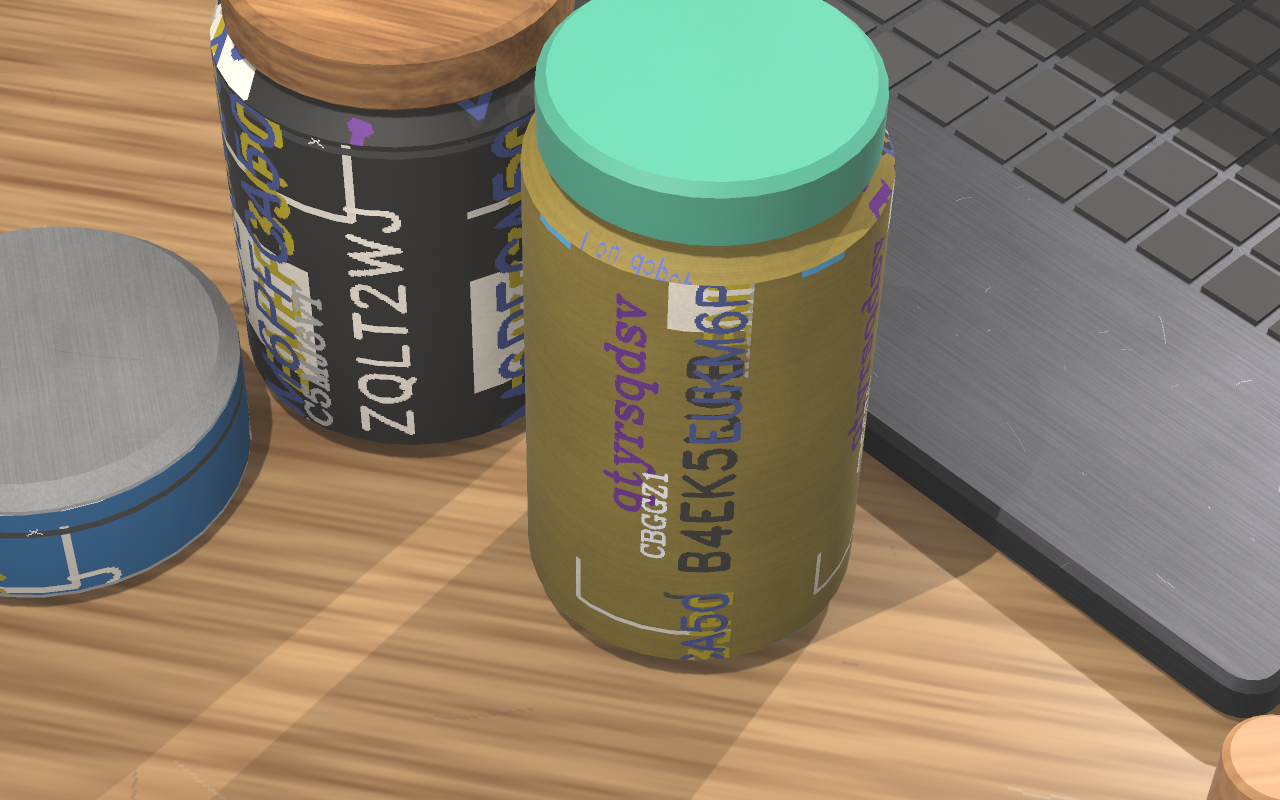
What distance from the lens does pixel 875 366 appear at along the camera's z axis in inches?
22.75

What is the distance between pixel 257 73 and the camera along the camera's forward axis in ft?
1.684

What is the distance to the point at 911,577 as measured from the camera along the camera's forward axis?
0.551 metres

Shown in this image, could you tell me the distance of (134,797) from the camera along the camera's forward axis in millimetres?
508

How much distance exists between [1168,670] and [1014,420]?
68 millimetres

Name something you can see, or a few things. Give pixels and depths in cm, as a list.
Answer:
- jar (700, 314): 45.6 cm

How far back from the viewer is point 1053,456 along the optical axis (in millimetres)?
560

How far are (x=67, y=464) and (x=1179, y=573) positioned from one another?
230 mm

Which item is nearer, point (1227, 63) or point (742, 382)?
point (742, 382)

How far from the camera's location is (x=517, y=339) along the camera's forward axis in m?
0.555

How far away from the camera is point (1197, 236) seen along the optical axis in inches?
23.95

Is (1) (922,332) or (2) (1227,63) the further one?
(2) (1227,63)

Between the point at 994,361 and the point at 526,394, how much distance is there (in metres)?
0.122

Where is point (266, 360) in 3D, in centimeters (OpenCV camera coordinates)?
(-8.3, -0.9, 57.2)

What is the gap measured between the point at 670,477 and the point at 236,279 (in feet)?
0.544

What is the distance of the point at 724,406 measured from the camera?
473mm

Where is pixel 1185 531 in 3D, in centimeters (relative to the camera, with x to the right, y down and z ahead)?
(11.6, 2.8, 54.5)

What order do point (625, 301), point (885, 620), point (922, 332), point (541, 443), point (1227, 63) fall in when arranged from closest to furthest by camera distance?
point (625, 301)
point (541, 443)
point (885, 620)
point (922, 332)
point (1227, 63)
